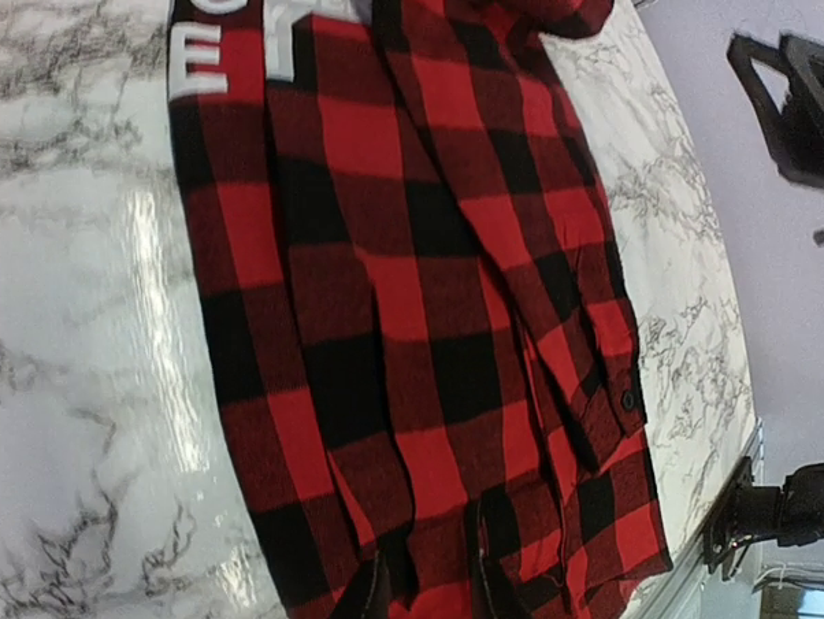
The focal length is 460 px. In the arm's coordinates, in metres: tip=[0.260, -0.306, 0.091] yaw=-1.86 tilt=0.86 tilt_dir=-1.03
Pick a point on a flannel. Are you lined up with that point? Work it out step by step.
Flannel: at (422, 327)
Going straight down, the gripper lands at: (296, 515)
Error right in the image ≈ 0.054 m
Error up in the image ≈ 0.074 m
Image right, in the arm's axes = (cos(yaw), sin(yaw)) = (cos(-1.86), sin(-1.86)) = (-0.285, -0.958)
Image up, in the arm's axes = (-sin(yaw), cos(yaw)) = (0.958, -0.285)
Move = error right * image right + error up * image up = 0.054 * (-0.285, -0.958) + 0.074 * (0.958, -0.285) = (0.056, -0.073) m
Goal = tip + move = (0.260, -0.306) + (0.056, -0.073) = (0.316, -0.379) m
Length of the move = sqrt(0.056^2 + (-0.073)^2) = 0.092 m
Lined up (within 0.02 m)? 0.092 >= 0.02, so no
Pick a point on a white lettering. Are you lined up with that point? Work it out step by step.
White lettering: at (185, 82)
Going straight down, the gripper lands at: (296, 515)
Error right in the image ≈ -0.057 m
Error up in the image ≈ 0.161 m
Image right, in the arm's axes = (cos(yaw), sin(yaw)) = (cos(-1.86), sin(-1.86)) = (-0.285, -0.958)
Image up, in the arm's axes = (-sin(yaw), cos(yaw)) = (0.958, -0.285)
Move = error right * image right + error up * image up = -0.057 * (-0.285, -0.958) + 0.161 * (0.958, -0.285) = (0.170, 0.009) m
Goal = tip + move = (0.260, -0.306) + (0.170, 0.009) = (0.430, -0.297) m
Length of the move = sqrt(0.170^2 + 0.009^2) = 0.170 m
Lined up (within 0.02 m)? 0.170 >= 0.02, so no
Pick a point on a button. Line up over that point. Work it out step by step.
Button: at (628, 400)
Going straight down, the gripper lands at: (296, 515)
Error right in the image ≈ 0.202 m
Error up in the image ≈ 0.041 m
Image right, in the arm's axes = (cos(yaw), sin(yaw)) = (cos(-1.86), sin(-1.86)) = (-0.285, -0.958)
Image up, in the arm's axes = (-sin(yaw), cos(yaw)) = (0.958, -0.285)
Move = error right * image right + error up * image up = 0.202 * (-0.285, -0.958) + 0.041 * (0.958, -0.285) = (-0.018, -0.205) m
Goal = tip + move = (0.260, -0.306) + (-0.018, -0.205) = (0.242, -0.511) m
Length of the move = sqrt((-0.018)^2 + (-0.205)^2) = 0.206 m
Lined up before moving (within 0.02 m)? 0.206 >= 0.02, so no
